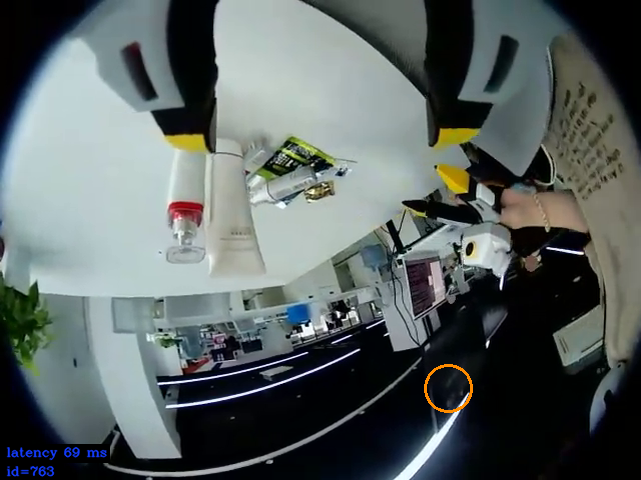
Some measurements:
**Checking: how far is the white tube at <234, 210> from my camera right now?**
20.7 cm

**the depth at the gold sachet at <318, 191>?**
43.5 cm

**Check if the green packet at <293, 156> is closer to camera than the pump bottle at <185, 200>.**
No

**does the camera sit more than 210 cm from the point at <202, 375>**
Yes

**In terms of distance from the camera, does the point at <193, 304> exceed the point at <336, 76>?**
Yes

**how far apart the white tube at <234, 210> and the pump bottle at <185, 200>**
5.6 cm

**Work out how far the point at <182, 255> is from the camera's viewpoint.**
16.2 cm

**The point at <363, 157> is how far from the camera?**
36.7 cm

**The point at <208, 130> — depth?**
7.2 cm

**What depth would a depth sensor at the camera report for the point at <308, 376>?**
412.6 cm

